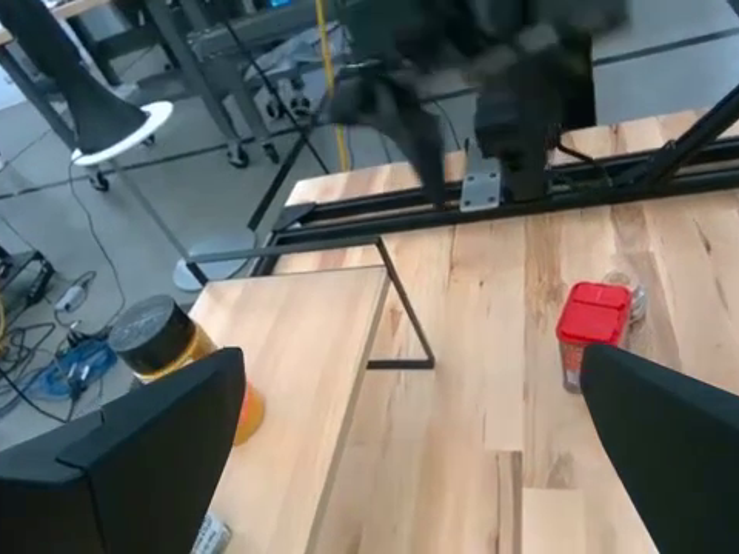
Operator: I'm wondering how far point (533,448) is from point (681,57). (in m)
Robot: 2.459 metres
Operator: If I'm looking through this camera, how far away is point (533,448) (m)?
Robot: 0.423 metres
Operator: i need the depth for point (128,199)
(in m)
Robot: 3.141 metres
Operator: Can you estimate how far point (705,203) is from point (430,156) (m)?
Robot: 0.412 metres
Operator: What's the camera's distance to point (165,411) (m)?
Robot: 0.073 metres
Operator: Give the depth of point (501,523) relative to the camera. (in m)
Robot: 0.389 metres
